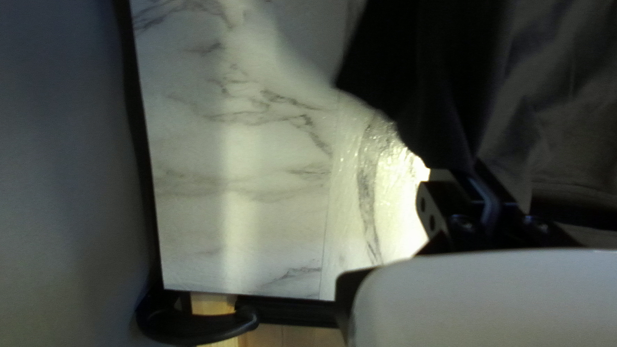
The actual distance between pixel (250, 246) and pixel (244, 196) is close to 2.1 inches.
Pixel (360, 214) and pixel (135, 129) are 8.1 inches apart.
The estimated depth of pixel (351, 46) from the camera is 10.1 inches.
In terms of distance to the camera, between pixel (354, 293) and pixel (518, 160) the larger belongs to pixel (518, 160).
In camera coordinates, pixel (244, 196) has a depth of 12.2 inches.
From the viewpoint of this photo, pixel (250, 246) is 13.0 inches away.
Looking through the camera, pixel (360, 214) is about 12.4 inches away.
